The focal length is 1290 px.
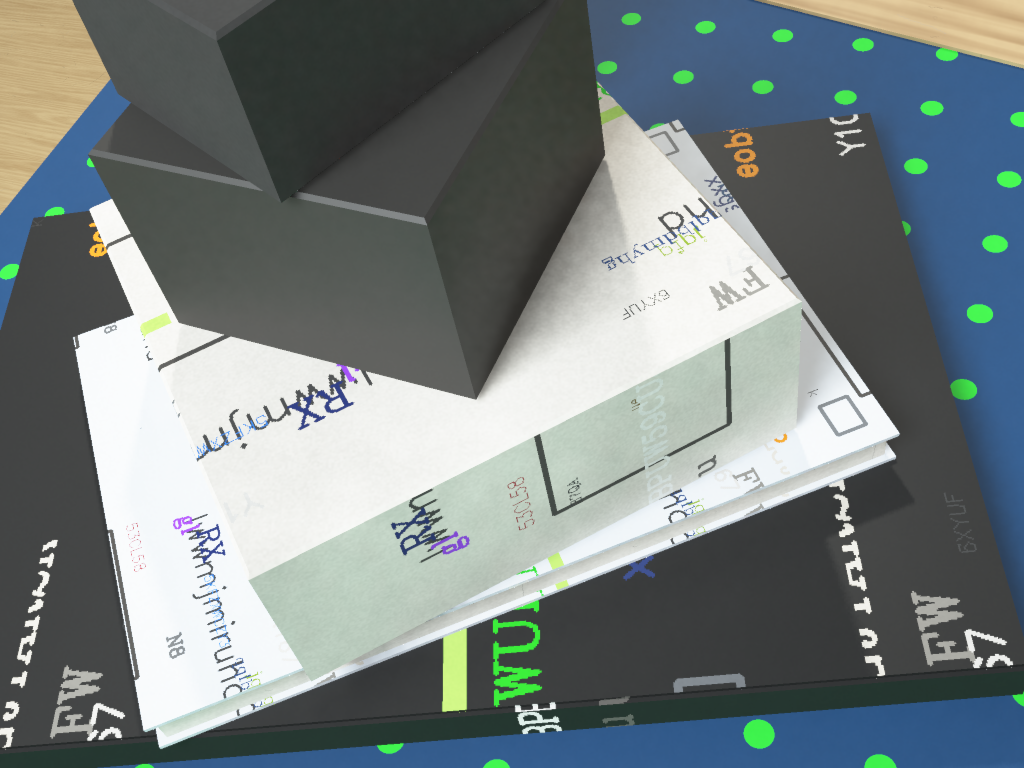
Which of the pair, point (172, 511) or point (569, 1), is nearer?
point (569, 1)

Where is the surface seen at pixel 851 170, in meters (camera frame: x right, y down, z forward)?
(0.092, -0.058, 0.348)

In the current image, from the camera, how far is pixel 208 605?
0.28 m

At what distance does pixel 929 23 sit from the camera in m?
0.40

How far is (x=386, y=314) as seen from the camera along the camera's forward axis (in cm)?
23.7

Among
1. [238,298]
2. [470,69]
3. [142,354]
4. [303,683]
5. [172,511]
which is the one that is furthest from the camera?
[142,354]

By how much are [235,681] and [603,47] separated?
0.24 metres

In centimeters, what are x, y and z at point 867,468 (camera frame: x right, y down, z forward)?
(8.0, 1.9, 29.0)

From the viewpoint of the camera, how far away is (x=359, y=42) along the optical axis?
21.2 cm

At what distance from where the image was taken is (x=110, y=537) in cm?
29.7

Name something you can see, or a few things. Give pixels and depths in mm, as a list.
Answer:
- box (383, 218): 215 mm

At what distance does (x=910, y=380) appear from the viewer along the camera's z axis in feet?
1.00

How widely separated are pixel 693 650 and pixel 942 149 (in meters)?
0.18

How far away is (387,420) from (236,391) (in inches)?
1.32

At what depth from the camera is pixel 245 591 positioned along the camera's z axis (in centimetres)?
28.3

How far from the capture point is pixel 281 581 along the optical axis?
0.780 ft

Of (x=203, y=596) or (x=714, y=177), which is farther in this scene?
(x=714, y=177)

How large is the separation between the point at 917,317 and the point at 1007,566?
6.5cm
